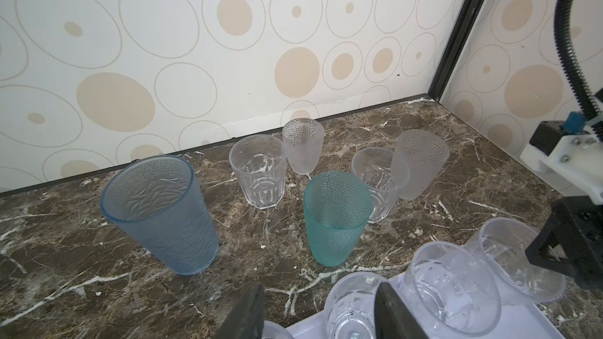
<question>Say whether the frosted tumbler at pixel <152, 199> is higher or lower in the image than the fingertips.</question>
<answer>higher</answer>
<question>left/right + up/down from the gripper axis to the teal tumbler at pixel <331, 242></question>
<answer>right: 0.7 inches, down: 4.0 inches</answer>
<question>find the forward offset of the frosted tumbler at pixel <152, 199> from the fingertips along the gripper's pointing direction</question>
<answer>6.6 inches</answer>
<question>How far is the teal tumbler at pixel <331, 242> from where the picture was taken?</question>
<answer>10.3 inches</answer>
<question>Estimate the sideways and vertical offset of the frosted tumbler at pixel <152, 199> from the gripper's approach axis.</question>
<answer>left: 7.6 inches, down: 2.7 inches</answer>
